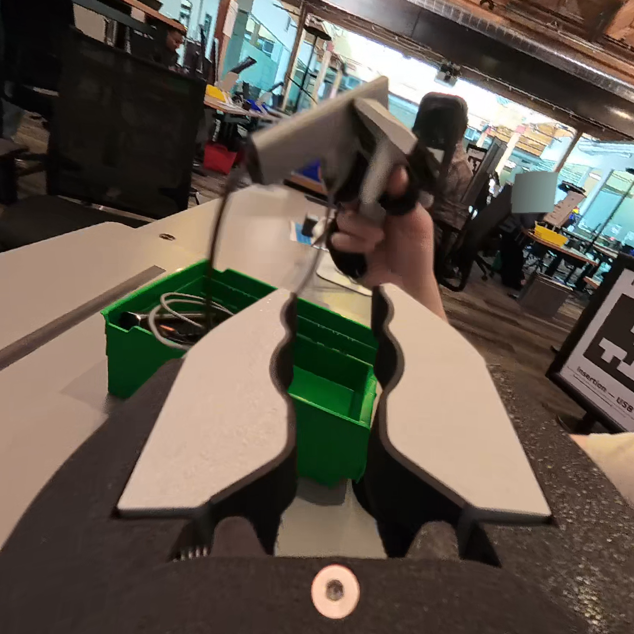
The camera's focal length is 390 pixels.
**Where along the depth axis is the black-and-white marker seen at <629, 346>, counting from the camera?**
About 72.1cm

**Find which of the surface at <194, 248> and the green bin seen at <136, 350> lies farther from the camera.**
The surface at <194, 248>

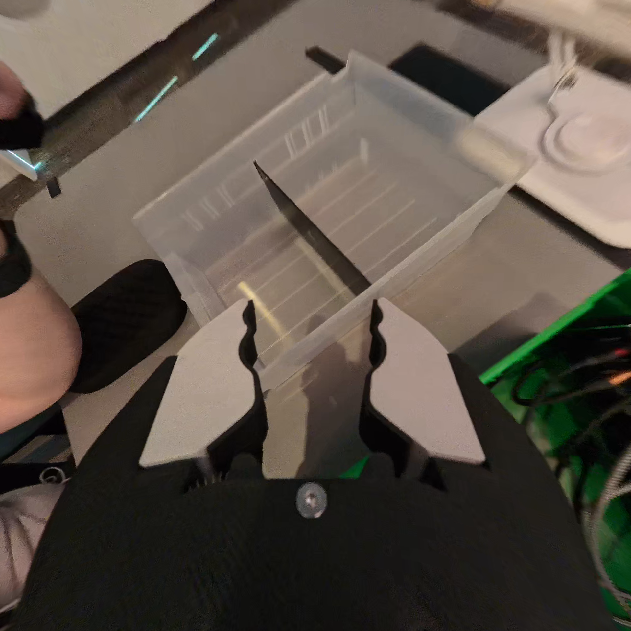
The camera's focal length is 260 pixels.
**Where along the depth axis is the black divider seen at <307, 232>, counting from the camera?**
About 33.3cm

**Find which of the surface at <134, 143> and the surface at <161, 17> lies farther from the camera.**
The surface at <161, 17>

